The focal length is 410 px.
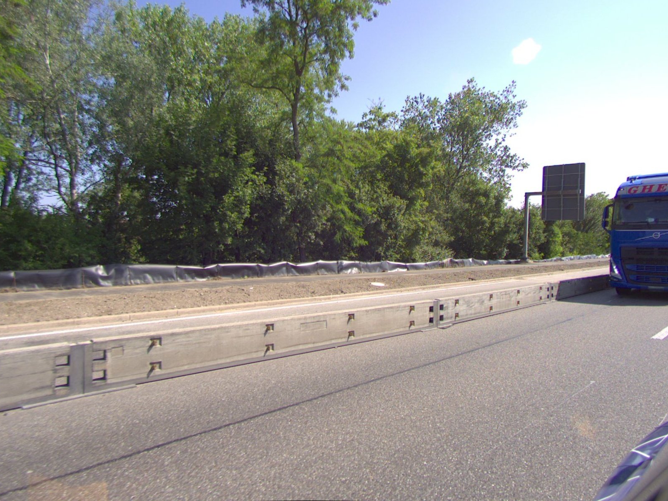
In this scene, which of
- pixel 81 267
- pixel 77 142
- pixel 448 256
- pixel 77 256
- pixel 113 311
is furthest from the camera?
pixel 448 256

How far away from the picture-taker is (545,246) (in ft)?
146

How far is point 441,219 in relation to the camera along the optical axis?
35411 mm

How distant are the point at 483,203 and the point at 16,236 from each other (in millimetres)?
32698

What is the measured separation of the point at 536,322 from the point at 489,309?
41.3 inches

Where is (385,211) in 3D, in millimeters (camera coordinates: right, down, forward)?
(2669, -1969, 21856)

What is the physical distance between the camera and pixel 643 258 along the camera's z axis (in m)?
13.1

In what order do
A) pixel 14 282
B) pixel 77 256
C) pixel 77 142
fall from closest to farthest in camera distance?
pixel 14 282 → pixel 77 256 → pixel 77 142

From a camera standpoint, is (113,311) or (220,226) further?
(220,226)

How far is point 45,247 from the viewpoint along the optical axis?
1319 centimetres

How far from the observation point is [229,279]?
48.2 ft

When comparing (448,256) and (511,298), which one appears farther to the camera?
(448,256)

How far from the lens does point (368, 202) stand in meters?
21.2

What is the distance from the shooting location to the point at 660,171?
13884 millimetres

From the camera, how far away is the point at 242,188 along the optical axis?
16498mm

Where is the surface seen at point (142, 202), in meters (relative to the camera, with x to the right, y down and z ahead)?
(-7.36, -1.78, 15.55)

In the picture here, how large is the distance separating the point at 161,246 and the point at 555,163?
1229 inches

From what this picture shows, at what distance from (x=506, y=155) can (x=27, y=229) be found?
3521 cm

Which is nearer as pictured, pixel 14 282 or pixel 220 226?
pixel 14 282

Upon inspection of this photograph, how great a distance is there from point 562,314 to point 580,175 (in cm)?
2810

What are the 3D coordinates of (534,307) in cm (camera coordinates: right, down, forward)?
(514, 140, 1097)

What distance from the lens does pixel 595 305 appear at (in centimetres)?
1119

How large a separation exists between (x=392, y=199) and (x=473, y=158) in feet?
46.6
